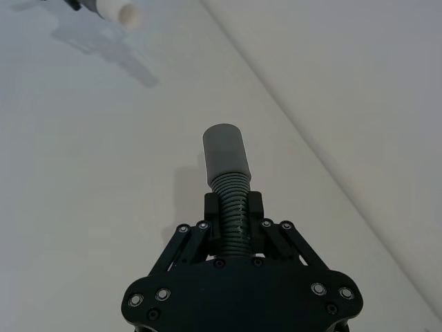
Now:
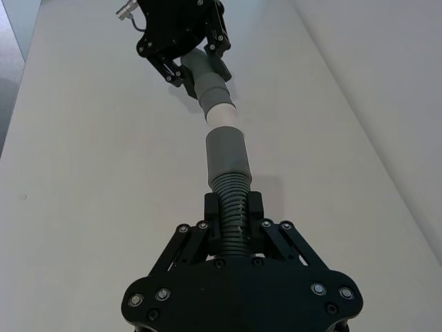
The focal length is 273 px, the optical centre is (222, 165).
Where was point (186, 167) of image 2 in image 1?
[82, 115]
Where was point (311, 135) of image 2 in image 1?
[203, 75]
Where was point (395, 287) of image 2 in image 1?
[287, 183]
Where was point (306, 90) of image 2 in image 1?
[194, 36]
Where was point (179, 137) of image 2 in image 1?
[70, 89]
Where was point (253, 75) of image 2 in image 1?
[139, 25]
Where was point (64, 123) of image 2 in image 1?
out of view
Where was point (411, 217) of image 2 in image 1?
[294, 130]
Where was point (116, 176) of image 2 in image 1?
[1, 133]
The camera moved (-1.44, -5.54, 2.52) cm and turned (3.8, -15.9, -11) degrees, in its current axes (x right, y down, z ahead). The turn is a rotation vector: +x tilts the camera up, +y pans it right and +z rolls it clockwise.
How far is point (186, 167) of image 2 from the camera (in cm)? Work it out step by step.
Same point in image 1: (82, 115)
Lens distortion: small
Corrected for the turn = (82, 115) rotated by (-3.8, 15.9, 11) degrees = (177, 121)
Parallax in y = 121 − 167 = -46 px
Pixels from centre = 121 − 165 = -44 px
Depth = (focal length × move down − pixels from centre × move ahead) / parallax = (273 × (-5.54) − (-44) × 2.52) / (-46) = (-1512.42 − (-110.88)) / (-46) = -1401.54 / (-46) = 30.5 cm
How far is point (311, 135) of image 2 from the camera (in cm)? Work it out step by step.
Same point in image 1: (203, 75)
Lens distortion: small
Corrected for the turn = (203, 75) rotated by (-3.8, 15.9, 11) degrees = (295, 98)
Parallax in y = 98 − 135 = -37 px
Pixels from centre = 98 − 165 = -67 px
Depth = (focal length × move down − pixels from centre × move ahead) / parallax = (273 × (-5.54) − (-67) × 2.52) / (-37) = (-1512.42 − (-168.84)) / (-37) = -1343.58 / (-37) = 36.3 cm
